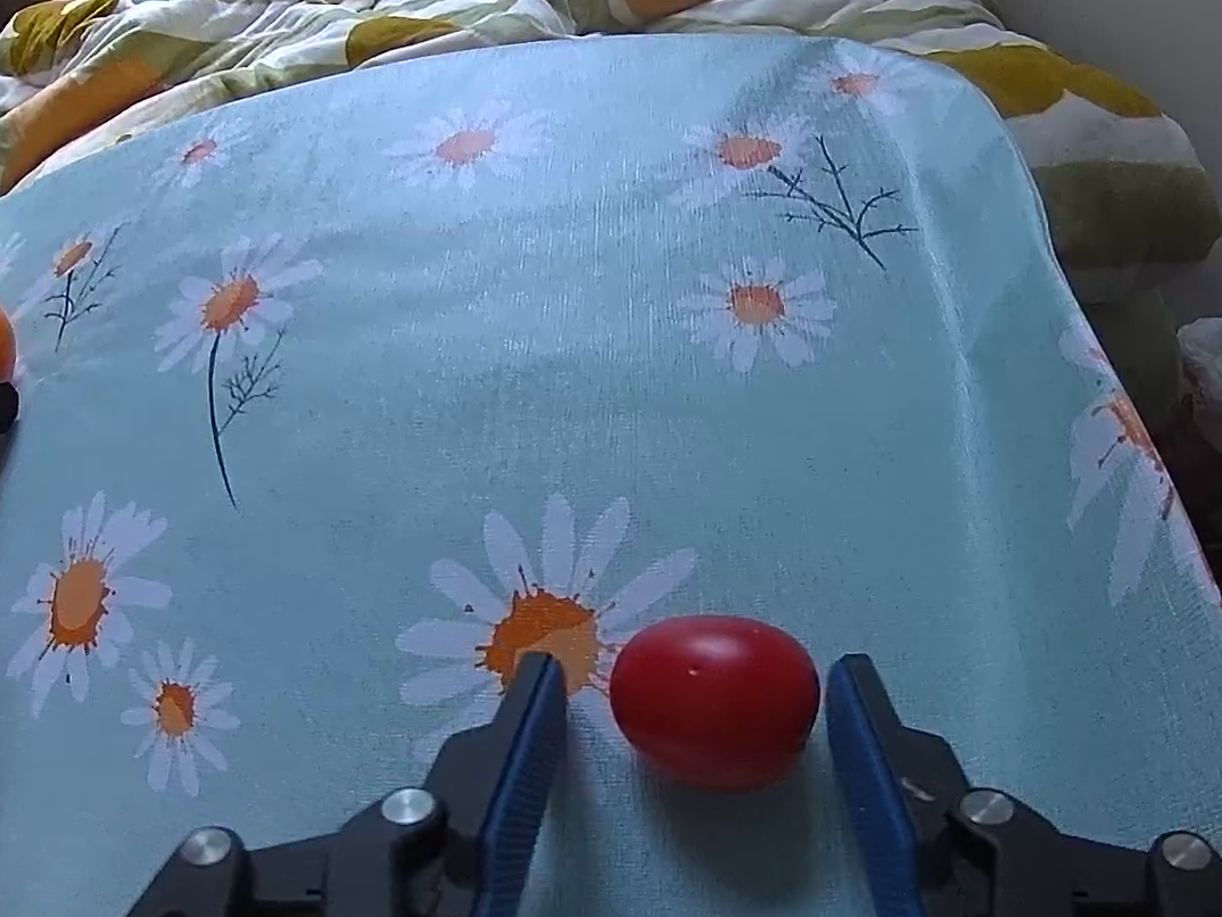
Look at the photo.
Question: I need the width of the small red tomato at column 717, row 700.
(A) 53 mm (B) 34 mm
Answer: B

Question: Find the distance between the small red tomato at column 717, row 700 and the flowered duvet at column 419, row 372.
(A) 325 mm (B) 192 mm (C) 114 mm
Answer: C

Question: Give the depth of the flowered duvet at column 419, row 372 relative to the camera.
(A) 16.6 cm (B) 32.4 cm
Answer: A

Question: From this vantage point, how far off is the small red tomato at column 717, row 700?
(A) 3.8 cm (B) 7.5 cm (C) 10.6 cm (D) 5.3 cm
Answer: C

